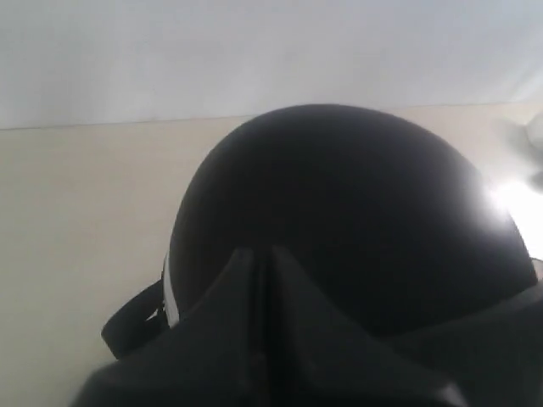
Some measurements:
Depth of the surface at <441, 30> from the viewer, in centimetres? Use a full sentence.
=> In this image, the depth of the surface at <441, 30> is roughly 85.2 centimetres.
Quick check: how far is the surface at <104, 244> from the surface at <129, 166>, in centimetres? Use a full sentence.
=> distance from the surface at <104, 244> to the surface at <129, 166> is roughly 15.3 centimetres
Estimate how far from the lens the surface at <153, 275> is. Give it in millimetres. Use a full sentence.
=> Seen from the camera, the surface at <153, 275> lies at a depth of 575 millimetres.
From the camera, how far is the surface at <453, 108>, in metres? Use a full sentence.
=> The surface at <453, 108> has a depth from the camera of 1.267 metres.
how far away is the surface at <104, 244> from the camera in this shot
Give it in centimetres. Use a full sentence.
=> Along the camera's viewing axis, the surface at <104, 244> is 57.5 centimetres out.
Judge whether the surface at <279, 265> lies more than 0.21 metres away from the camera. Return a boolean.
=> False
